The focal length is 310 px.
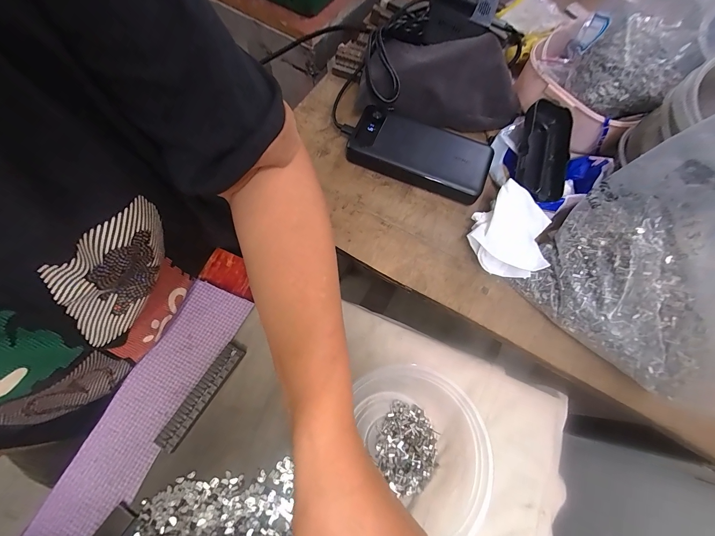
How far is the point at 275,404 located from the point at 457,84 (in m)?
0.40

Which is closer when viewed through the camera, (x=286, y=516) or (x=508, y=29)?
(x=286, y=516)

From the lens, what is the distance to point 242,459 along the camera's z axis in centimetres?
27.1

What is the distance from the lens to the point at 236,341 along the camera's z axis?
0.30m

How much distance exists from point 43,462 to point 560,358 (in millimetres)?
582

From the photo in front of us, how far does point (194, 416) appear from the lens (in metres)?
0.27

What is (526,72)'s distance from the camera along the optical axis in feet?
1.26

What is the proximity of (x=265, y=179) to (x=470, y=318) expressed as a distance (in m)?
0.23

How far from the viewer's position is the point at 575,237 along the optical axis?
0.29 meters

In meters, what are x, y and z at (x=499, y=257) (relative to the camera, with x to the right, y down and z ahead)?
(0.133, -0.010, 0.291)

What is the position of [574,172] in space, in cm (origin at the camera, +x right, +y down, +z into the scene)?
(23.4, -10.3, 33.5)

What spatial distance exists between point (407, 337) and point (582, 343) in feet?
0.54

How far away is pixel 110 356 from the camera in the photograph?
0.25 meters

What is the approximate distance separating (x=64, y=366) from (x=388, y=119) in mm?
371

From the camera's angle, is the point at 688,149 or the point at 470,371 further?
the point at 470,371

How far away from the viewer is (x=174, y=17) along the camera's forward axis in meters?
0.15

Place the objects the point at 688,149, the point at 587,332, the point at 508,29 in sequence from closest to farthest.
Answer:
1. the point at 688,149
2. the point at 587,332
3. the point at 508,29

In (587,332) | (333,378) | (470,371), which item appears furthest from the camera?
(470,371)

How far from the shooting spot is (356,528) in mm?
145

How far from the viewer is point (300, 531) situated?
149mm

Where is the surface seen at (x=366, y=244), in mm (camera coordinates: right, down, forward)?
(9, -25, 325)

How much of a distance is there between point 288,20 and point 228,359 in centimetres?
51.1

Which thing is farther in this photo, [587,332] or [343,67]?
[343,67]
